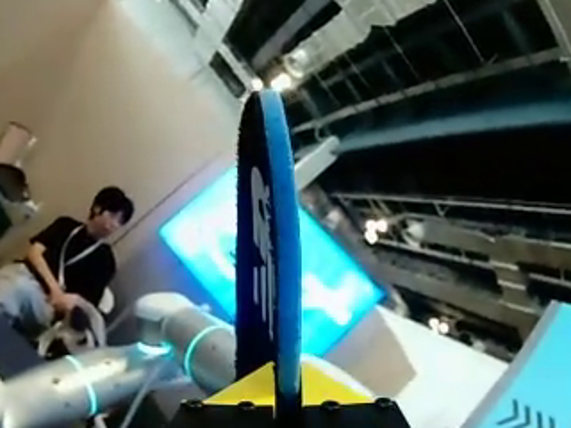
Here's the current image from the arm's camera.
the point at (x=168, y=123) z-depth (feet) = 7.1
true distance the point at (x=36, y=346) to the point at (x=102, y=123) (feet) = 4.5
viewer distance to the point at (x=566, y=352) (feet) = 5.3
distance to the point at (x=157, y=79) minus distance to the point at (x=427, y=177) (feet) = -14.5
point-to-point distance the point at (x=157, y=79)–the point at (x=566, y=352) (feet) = 9.7
